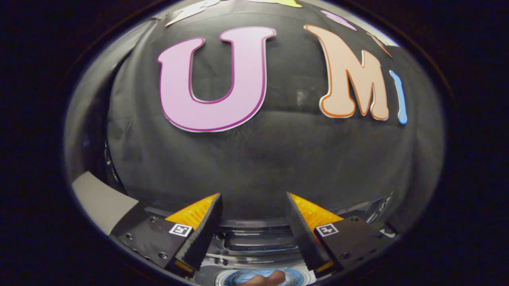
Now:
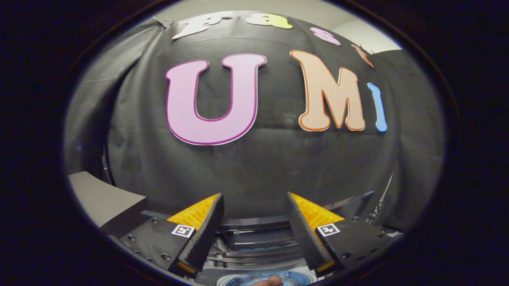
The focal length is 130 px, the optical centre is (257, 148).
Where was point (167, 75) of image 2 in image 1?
[159, 59]
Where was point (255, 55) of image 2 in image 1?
[262, 28]
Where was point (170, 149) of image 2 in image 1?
[168, 137]
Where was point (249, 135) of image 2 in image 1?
[257, 119]
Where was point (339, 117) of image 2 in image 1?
[364, 103]
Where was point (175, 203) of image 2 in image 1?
[179, 193]
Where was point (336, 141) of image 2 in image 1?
[358, 130]
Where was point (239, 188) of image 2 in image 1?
[245, 180]
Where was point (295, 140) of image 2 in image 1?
[312, 126]
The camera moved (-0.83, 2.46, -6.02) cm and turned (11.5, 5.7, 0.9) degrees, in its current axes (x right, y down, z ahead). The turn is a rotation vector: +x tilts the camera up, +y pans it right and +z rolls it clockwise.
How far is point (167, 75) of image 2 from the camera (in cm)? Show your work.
In image 1: (159, 59)
Lens distortion: too large to triangulate
Estimated depth ≈ 28.1 cm
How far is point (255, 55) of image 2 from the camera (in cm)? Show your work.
In image 1: (262, 28)
Lens distortion: too large to triangulate
Estimated depth ≈ 29.1 cm
